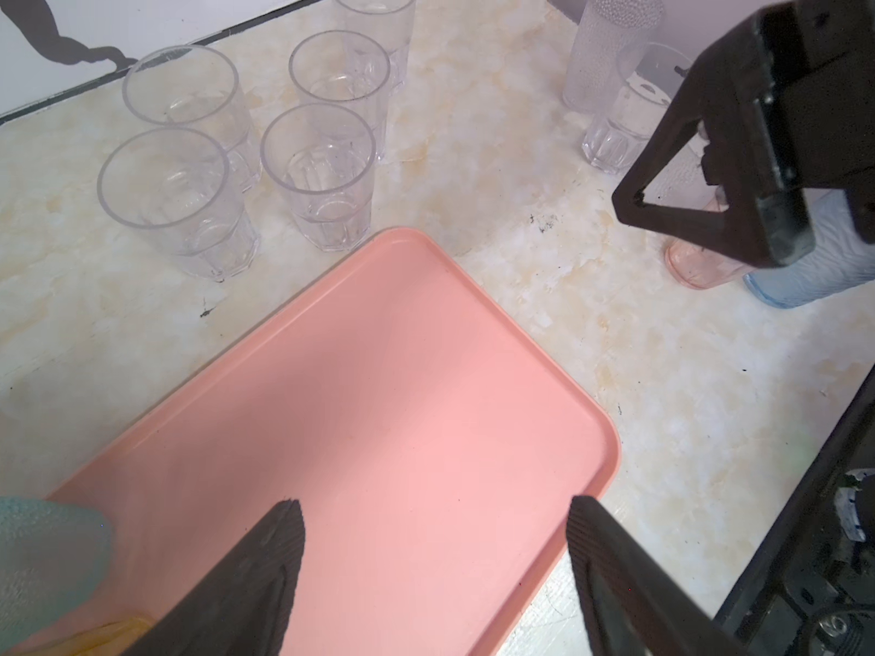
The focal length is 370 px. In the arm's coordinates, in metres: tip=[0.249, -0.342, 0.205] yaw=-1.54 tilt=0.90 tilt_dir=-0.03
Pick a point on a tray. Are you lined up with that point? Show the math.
Tray: pixel (414, 368)
Going straight down, the gripper lands at: (410, 504)
Offset right in the image ≈ 0.002 m
Offset up in the image ≈ 0.095 m
Image right, in the arm's axes = (cos(yaw), sin(yaw)) = (cos(-1.54), sin(-1.54)) = (0.031, -1.000)
Image up, in the arm's axes = (-sin(yaw), cos(yaw)) = (1.000, 0.031)
Move = offset right × image right + offset up × image up = 0.002 × (0.031, -1.000) + 0.095 × (1.000, 0.031) = (0.095, 0.001) m
New position = tip + move = (0.249, -0.342) + (0.095, 0.001) = (0.344, -0.341) m
Distance to move = √(0.095² + 0.001²) = 0.095 m
Lined up (within 0.02 m)? 0.095 ≥ 0.02, so no
